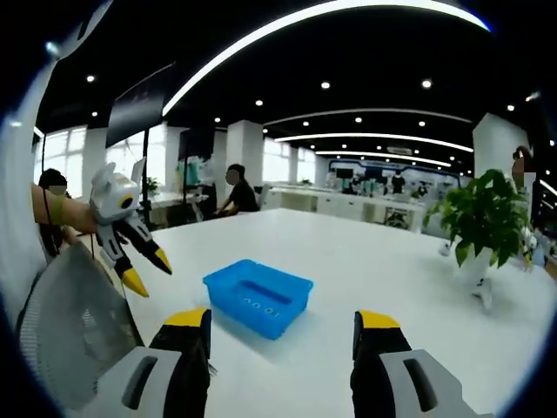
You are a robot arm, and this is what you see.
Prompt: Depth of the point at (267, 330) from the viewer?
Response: approx. 9.4 inches

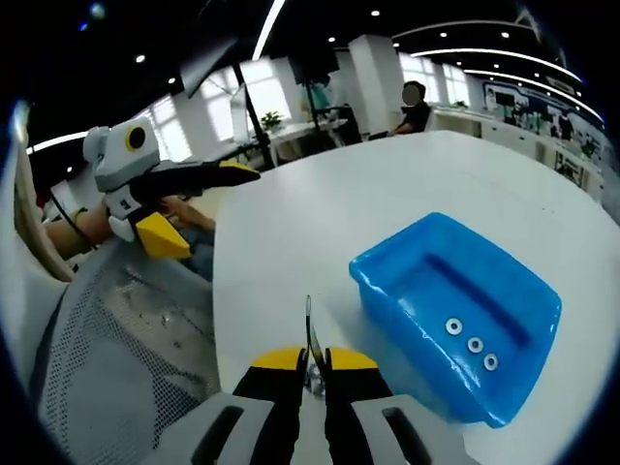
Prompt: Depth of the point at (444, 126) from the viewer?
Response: approx. 85.8 inches

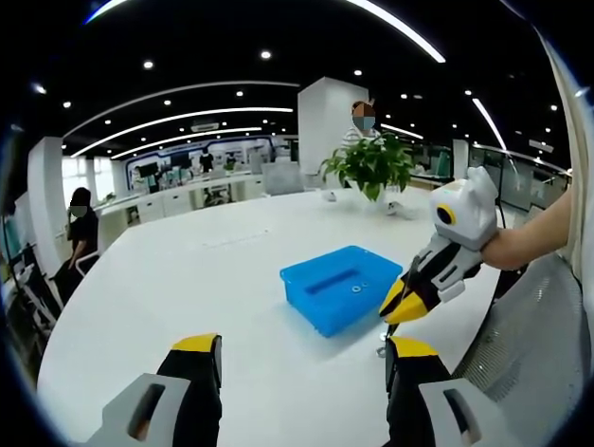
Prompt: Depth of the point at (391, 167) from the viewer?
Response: approx. 26.6 inches

